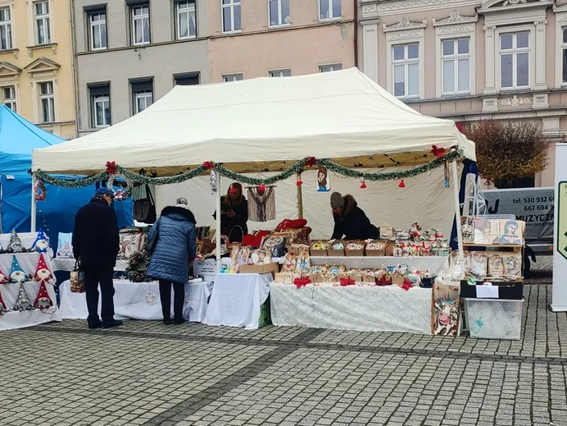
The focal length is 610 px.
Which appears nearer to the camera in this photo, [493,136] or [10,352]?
[10,352]

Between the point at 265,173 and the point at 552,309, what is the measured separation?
6.67 m

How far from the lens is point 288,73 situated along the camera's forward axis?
2294 cm

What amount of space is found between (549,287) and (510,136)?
25.6ft

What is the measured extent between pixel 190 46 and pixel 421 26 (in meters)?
8.96

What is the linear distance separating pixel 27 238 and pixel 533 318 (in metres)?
7.10

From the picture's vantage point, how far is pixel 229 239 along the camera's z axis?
401 inches

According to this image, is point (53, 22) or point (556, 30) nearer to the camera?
point (556, 30)

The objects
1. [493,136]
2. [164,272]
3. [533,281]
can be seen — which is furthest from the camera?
[493,136]

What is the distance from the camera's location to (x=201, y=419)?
15.4 ft

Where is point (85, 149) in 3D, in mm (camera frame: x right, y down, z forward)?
(-2861, -910, 9025)

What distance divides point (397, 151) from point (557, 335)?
2858 millimetres

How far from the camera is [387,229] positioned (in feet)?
29.7

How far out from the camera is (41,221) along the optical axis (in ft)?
38.3

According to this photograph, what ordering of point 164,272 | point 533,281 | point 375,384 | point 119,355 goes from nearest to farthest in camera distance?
point 375,384, point 119,355, point 164,272, point 533,281

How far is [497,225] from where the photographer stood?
747 cm

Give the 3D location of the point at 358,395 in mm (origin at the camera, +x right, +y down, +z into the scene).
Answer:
(631, 1531, 5109)

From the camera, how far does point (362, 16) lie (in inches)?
850

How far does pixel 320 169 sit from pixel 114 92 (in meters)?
19.6

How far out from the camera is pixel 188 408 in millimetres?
4945

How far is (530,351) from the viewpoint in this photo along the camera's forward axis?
6336 mm

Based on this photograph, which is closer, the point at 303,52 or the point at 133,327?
the point at 133,327

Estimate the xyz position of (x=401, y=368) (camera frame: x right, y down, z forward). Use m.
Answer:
(1.14, 1.50, 5.83)
